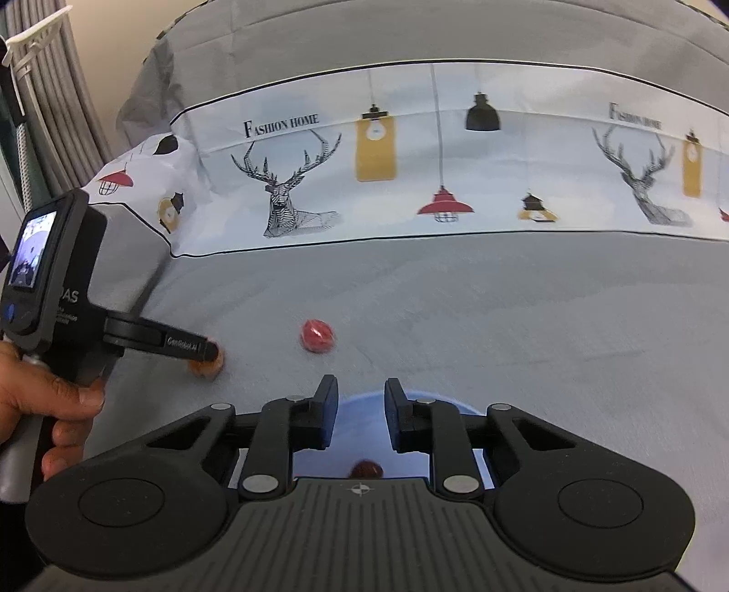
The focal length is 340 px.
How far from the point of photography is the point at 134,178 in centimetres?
44.3

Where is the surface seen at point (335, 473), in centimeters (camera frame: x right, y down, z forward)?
(-2.0, 12.6, 23.6)

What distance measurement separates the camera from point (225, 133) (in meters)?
0.51

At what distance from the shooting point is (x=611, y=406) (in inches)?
8.99

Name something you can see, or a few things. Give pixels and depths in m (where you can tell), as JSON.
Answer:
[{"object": "orange", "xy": [207, 367]}, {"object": "plate", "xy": [365, 410], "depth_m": 0.258}, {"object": "grey sheet", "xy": [501, 319], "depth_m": 0.322}, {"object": "dark red fruit", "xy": [367, 469], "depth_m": 0.224}]

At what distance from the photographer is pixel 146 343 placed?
178 millimetres

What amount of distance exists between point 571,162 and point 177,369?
0.63 metres

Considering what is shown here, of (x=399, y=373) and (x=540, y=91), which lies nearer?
(x=399, y=373)

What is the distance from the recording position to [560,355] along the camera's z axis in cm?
27.8

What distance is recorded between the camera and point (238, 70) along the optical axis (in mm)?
448

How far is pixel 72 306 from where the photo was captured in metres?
0.14

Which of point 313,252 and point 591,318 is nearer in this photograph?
point 591,318

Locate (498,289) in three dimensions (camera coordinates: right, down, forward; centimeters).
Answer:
(14.9, -1.9, 35.1)

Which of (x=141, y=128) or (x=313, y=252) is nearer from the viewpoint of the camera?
(x=313, y=252)

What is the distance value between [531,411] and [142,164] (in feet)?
2.16

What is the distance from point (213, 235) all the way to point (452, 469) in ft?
1.86

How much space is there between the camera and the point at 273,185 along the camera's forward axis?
0.54 metres

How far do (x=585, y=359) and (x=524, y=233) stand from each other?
0.21 meters
